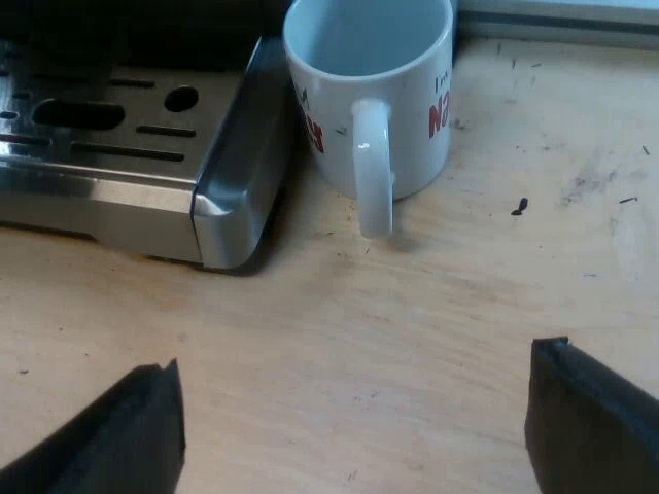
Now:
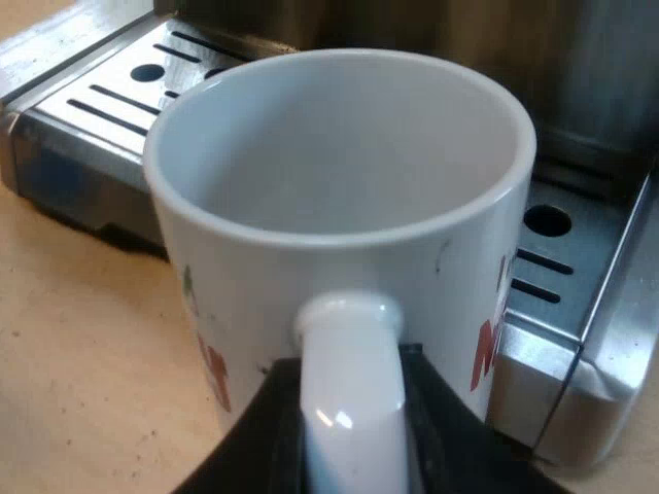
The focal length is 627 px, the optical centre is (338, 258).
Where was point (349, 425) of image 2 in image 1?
moved
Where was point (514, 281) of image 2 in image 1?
[155, 154]
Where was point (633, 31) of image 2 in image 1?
out of view
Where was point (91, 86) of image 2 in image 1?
out of view
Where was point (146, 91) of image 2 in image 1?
out of view
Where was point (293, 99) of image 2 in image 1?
out of view
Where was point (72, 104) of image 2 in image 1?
out of view
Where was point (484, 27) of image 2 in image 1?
out of view
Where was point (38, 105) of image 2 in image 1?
out of view
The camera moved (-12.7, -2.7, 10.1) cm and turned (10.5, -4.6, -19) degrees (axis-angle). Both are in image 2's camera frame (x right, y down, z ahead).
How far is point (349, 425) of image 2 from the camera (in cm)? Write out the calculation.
In image 1: it moved, so can't triangulate
Estimated depth ≈ 9.0 cm
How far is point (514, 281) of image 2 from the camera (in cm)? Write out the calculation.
In image 1: (155, 154)
Lens distortion: small
Corrected for the turn = (155, 154) rotated by (-10.5, 4.6, 19) degrees = (234, 225)
Disparity in x = 234 - 514 = -280 px
Pixels from centre = 234 - 338 = -104 px
Depth = (focal length × move right - pixels from centre × move ahead) / disparity = (627 × (-12.7) - (-104) × 10.1) / (-280) = (-7962.9 - (-1050.4)) / (-280) = -6912.5 / (-280) = 24.7 cm
